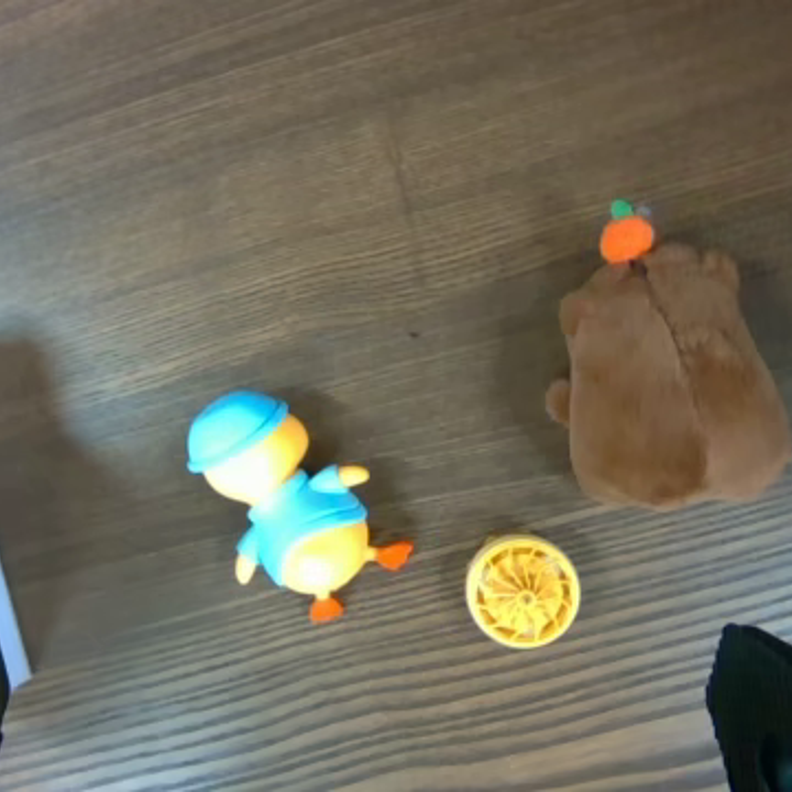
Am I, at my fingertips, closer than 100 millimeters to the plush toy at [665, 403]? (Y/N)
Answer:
N
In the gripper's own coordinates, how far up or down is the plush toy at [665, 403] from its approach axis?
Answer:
42 millimeters down
